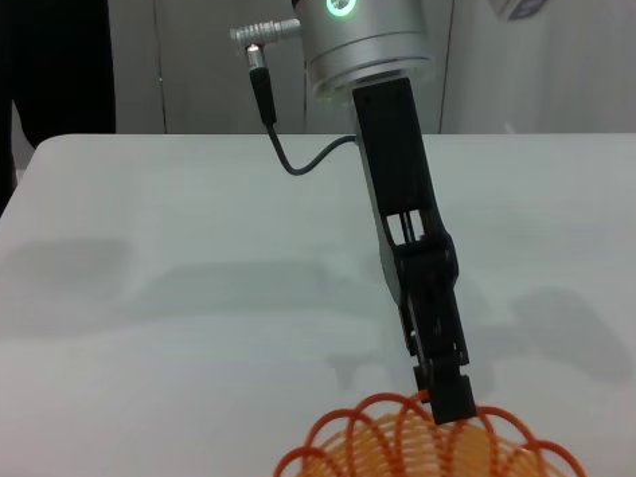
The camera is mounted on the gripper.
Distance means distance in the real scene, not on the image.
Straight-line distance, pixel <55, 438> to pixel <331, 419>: 5.8 inches.
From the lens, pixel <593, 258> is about 23.5 inches away.
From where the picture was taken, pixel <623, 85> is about 37.1 inches away.
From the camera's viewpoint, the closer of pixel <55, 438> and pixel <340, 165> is pixel <55, 438>.
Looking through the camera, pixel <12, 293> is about 20.4 inches away.
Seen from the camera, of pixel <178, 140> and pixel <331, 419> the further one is pixel <178, 140>.
